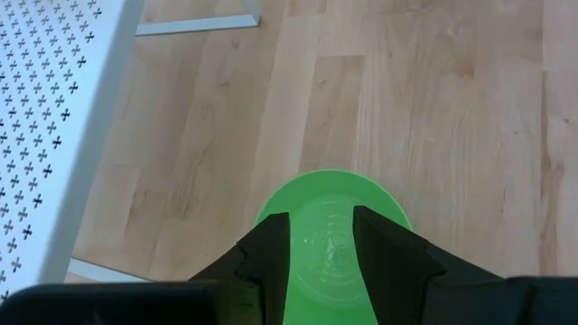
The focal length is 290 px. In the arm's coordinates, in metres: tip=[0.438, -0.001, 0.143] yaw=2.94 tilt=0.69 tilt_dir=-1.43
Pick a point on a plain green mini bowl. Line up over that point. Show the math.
Plain green mini bowl: at (331, 225)
Where the gripper would land: (352, 237)
Offset right in the image: about -0.015 m
Offset up in the image: about 0.010 m
Image right, in the arm's axes = (cos(yaw), sin(yaw)) = (cos(2.94), sin(2.94)) = (-0.980, 0.200)
Image up, in the arm's axes = (-sin(yaw), cos(yaw)) = (-0.200, -0.980)
Move = offset right * image right + offset up * image up = -0.015 * (-0.980, 0.200) + 0.010 * (-0.200, -0.980) = (0.013, -0.013) m
Target = tip + move = (0.438, -0.001) + (0.013, -0.013) = (0.451, -0.014) m
Length of the move = sqrt(0.013^2 + (-0.013)^2) = 0.018 m
Lined up to begin with (within 0.02 m)? 0.018 < 0.02, so yes
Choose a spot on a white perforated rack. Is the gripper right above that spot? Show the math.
White perforated rack: at (54, 117)
Where the gripper would land: (352, 237)
Offset right in the image: about -0.147 m
Offset up in the image: about 0.060 m
Image right, in the arm's axes = (cos(yaw), sin(yaw)) = (cos(2.94), sin(2.94)) = (-0.980, 0.200)
Image up, in the arm's axes = (-sin(yaw), cos(yaw)) = (-0.200, -0.980)
Move = offset right * image right + offset up * image up = -0.147 * (-0.980, 0.200) + 0.060 * (-0.200, -0.980) = (0.132, -0.088) m
Target = tip + move = (0.438, -0.001) + (0.132, -0.088) = (0.570, -0.089) m
Length of the move = sqrt(0.132^2 + (-0.088)^2) = 0.159 m
Lined up (within 0.02 m)? 0.159 >= 0.02, so no
